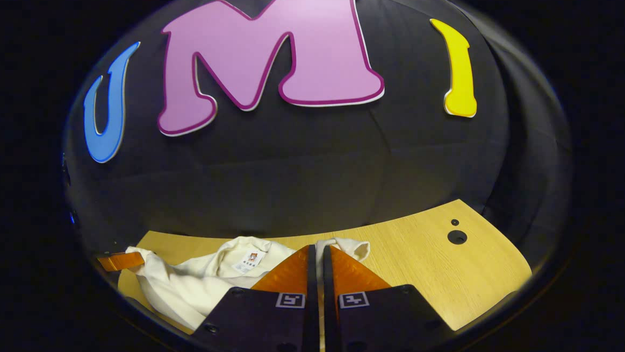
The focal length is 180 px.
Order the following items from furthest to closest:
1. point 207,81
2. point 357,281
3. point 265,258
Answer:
point 265,258, point 207,81, point 357,281

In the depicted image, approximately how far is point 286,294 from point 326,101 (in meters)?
0.237

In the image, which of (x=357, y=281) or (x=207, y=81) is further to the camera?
(x=207, y=81)

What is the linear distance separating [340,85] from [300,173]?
0.554ft

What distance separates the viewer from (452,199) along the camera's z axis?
429 mm

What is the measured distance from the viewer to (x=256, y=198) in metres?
0.310

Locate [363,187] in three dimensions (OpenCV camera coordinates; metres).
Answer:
(0.100, 0.025, 0.329)

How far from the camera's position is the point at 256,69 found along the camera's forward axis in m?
0.174

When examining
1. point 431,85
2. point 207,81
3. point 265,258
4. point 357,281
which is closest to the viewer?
point 357,281

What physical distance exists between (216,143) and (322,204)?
0.237 metres

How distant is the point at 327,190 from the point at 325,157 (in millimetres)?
80

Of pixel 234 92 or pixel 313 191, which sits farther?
pixel 313 191

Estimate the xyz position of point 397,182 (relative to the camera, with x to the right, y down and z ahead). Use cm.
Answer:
(18.3, 1.7, 33.7)

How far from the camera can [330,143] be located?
10.30 inches

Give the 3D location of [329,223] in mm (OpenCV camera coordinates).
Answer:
(40, 126, 387)

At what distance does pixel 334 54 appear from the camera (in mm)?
176

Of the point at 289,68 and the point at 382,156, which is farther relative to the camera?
the point at 382,156

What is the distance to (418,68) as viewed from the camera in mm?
196

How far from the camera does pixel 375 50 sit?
0.177 meters

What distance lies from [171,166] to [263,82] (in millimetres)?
238

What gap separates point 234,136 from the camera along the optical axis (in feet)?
0.756

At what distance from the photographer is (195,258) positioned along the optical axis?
1.011ft

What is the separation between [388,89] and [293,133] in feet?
0.559
